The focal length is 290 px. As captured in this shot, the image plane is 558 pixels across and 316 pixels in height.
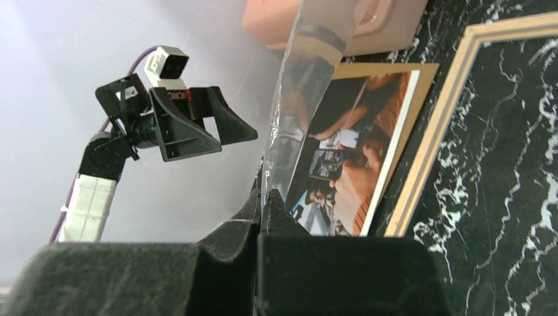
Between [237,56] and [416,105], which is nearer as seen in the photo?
[416,105]

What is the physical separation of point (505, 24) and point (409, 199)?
0.284 metres

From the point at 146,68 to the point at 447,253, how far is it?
0.507 metres

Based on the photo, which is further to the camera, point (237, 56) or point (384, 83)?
point (237, 56)

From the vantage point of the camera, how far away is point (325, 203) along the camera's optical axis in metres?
0.623

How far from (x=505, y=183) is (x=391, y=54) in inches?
12.99

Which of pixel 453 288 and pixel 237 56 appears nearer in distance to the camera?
pixel 453 288

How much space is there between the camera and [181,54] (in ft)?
1.365

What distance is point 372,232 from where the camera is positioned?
0.510 metres

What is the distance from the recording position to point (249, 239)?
0.265ft

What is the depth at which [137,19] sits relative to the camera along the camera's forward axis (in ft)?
2.283

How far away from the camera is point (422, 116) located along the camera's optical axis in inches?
19.02

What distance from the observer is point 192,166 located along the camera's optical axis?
0.837m

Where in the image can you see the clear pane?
(290, 112)

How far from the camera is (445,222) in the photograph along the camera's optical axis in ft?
1.352

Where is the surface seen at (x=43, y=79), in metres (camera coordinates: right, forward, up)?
(-0.533, 0.636, 0.184)

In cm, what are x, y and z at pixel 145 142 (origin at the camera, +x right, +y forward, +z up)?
(-21.7, 46.0, 3.0)

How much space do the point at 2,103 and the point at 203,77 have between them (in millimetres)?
444
